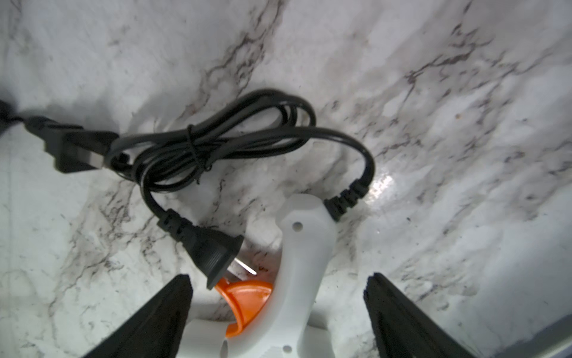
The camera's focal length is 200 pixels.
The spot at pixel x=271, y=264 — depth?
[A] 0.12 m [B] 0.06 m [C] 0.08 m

A

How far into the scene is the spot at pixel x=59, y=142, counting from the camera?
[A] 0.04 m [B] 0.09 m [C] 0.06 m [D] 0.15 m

B

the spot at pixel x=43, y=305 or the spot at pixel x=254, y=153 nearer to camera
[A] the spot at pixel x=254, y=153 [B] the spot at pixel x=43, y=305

A

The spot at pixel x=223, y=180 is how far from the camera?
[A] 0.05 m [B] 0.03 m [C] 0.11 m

C

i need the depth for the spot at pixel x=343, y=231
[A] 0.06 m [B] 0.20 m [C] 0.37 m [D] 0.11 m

D

